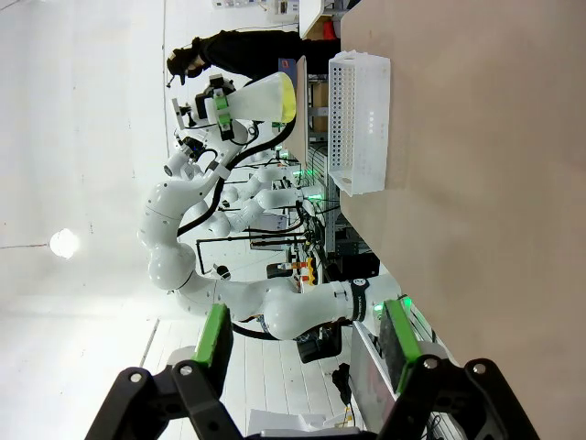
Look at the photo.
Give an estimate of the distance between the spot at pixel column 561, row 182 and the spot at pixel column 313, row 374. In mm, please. approximately 3109 mm
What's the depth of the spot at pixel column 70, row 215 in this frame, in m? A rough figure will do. approximately 3.92 m
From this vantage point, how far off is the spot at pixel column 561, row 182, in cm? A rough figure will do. approximately 23 cm
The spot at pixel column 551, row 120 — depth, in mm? approximately 228 mm
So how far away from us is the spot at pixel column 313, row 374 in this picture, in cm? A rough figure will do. approximately 296 cm
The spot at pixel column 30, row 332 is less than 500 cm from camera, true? yes
